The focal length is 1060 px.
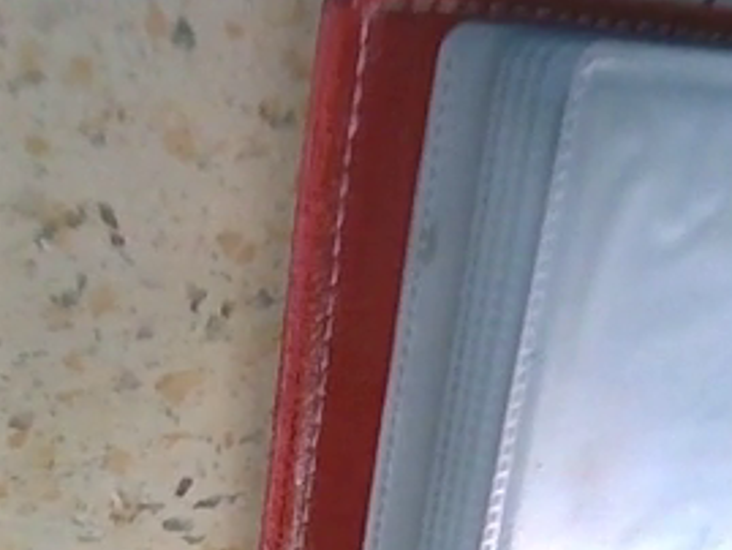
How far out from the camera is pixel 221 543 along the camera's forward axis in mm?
117

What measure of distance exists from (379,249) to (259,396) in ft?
0.070

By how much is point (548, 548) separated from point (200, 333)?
48 mm

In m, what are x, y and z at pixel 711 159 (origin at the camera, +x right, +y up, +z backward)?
(0.038, 0.013, -0.112)

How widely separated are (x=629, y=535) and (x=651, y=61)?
0.060 metres

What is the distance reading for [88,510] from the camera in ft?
0.355

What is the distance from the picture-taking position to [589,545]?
126 millimetres

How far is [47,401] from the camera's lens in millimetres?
102

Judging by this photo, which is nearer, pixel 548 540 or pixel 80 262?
pixel 80 262

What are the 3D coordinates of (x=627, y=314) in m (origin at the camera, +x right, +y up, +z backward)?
(0.029, -0.004, -0.115)

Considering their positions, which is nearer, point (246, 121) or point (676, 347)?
point (246, 121)

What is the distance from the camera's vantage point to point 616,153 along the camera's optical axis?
10.6 cm

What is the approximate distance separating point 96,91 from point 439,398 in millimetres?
46

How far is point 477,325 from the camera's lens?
0.354 feet

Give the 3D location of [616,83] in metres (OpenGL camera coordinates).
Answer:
(0.025, 0.019, -0.103)

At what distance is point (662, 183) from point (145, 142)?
5.2cm

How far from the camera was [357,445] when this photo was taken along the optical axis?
0.110m

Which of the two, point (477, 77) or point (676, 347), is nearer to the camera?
point (477, 77)

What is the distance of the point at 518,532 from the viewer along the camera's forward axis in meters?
0.120

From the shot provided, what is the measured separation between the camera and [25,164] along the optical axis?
93 millimetres
